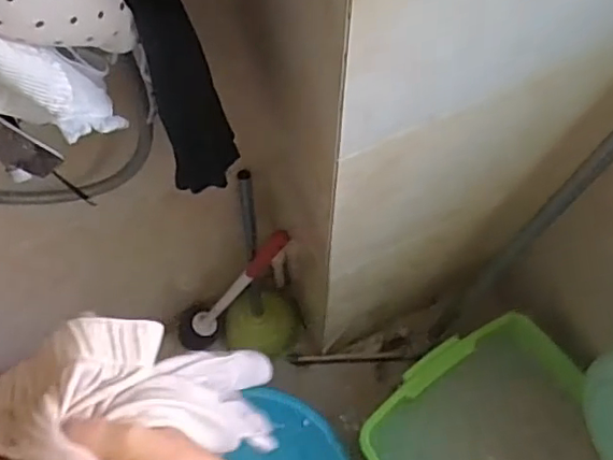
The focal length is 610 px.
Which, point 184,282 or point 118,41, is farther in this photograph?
point 184,282

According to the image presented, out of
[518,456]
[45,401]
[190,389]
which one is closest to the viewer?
[45,401]

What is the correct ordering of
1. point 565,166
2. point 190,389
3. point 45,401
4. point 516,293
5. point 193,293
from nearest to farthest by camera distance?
1. point 45,401
2. point 190,389
3. point 565,166
4. point 193,293
5. point 516,293

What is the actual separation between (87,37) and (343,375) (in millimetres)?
1217

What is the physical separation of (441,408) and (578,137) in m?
0.619

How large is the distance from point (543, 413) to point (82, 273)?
81.8 cm

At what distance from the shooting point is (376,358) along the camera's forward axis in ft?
4.581

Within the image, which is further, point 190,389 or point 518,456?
point 518,456

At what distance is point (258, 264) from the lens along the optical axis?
1.057 m

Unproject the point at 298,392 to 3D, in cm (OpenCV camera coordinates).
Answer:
(-1.9, 39.3, 148.3)

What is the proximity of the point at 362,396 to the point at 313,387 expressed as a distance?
124 millimetres

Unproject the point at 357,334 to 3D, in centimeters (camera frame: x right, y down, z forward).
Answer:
(11.7, 24.0, 140.8)

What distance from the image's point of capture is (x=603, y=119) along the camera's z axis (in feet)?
2.113

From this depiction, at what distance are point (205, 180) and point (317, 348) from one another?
37.71 inches

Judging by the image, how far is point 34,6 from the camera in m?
0.284

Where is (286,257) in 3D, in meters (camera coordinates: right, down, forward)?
(-0.038, 0.052, 1.166)

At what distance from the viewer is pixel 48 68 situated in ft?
1.037

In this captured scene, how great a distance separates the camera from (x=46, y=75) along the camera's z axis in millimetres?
313

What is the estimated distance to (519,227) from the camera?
2.852 ft

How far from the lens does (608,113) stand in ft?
2.075

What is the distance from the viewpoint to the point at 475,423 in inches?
43.82

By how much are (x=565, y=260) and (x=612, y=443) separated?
1.518ft

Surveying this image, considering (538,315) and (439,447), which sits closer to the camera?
(439,447)
